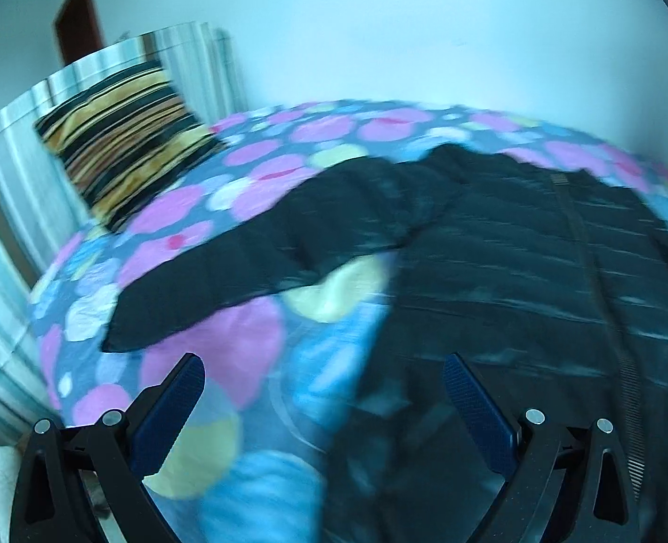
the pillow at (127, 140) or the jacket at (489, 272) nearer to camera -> jacket
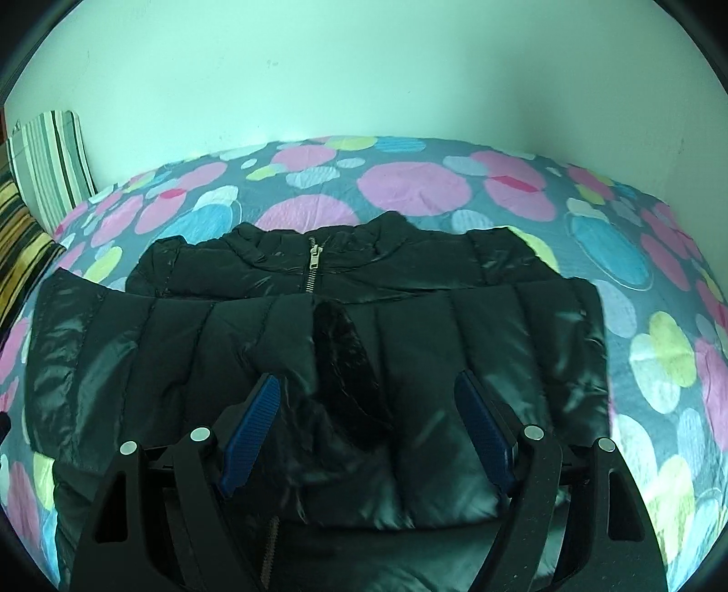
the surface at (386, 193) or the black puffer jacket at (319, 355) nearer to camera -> black puffer jacket at (319, 355)
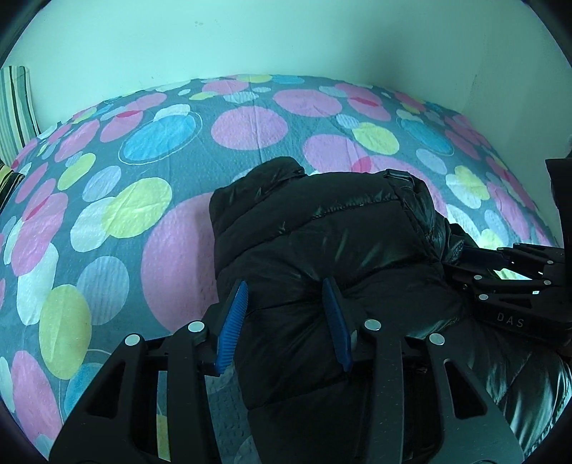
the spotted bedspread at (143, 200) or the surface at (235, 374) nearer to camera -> surface at (235, 374)
